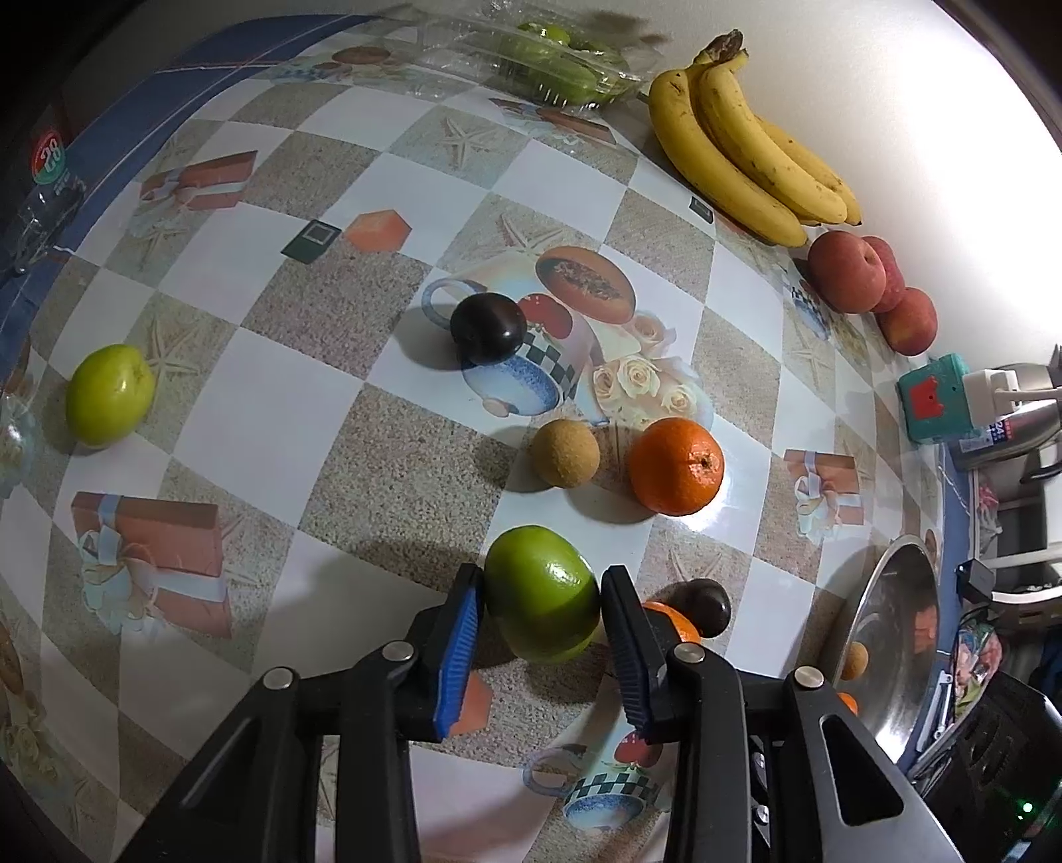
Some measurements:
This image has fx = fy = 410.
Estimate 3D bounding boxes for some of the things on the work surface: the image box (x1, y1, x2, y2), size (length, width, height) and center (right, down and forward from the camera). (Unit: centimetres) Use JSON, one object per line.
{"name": "dark purple round fruit", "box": [449, 292, 527, 365], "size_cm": [2.8, 2.4, 2.2], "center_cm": [-1.8, -3.7, 15.5]}

